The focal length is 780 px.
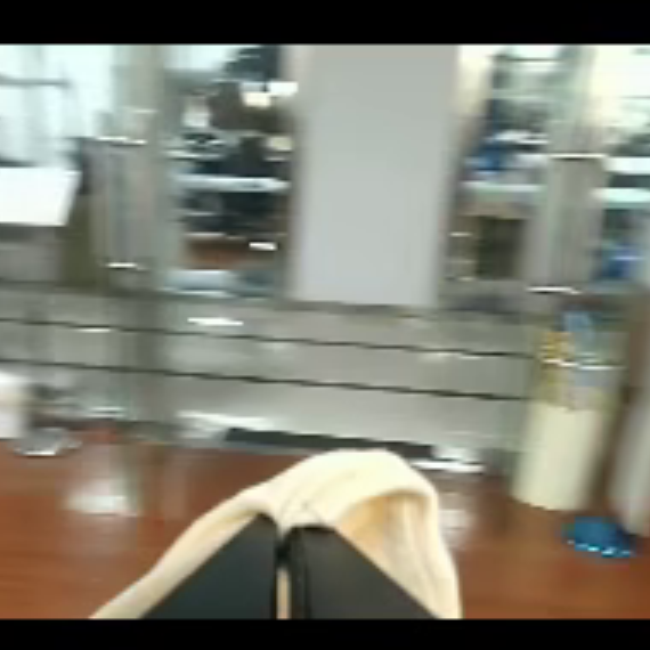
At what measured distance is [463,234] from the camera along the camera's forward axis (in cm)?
170.9

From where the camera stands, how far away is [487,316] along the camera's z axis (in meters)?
1.768

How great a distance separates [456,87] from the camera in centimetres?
159.9

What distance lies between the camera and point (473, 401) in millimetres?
1839

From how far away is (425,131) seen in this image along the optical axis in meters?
1.626

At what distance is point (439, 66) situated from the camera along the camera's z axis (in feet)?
5.210

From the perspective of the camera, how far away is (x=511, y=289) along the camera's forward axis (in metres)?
1.731

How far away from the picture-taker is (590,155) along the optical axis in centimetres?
161.5

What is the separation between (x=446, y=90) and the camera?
1600mm
